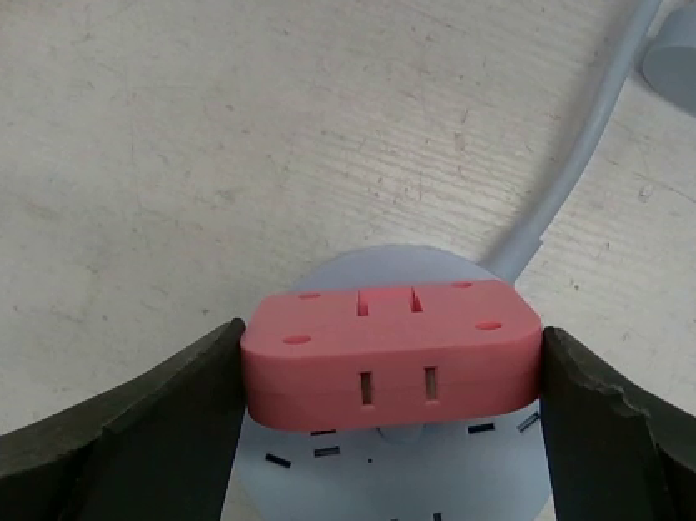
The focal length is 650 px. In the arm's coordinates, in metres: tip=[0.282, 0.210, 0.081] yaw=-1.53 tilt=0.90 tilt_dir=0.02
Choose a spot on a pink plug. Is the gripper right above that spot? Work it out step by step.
Pink plug: at (390, 353)
Going straight down, the gripper lands at: (394, 343)
Gap right in the image ≈ 0.000 m
Gap up in the image ≈ 0.000 m
Image right, in the arm's axes = (cos(yaw), sin(yaw)) = (cos(-1.53), sin(-1.53)) = (0.041, -0.999)
Image up, in the arm's axes = (-sin(yaw), cos(yaw)) = (0.999, 0.041)
Move = gap right × image right + gap up × image up = 0.000 × (0.041, -0.999) + 0.000 × (0.999, 0.041) = (0.000, 0.000) m
Target = tip + move = (0.282, 0.210) + (0.000, 0.000) = (0.282, 0.210) m
Length of the move = √(0.000² + 0.000²) = 0.000 m
Lined up (within 0.02 m)? 0.000 < 0.02, so yes
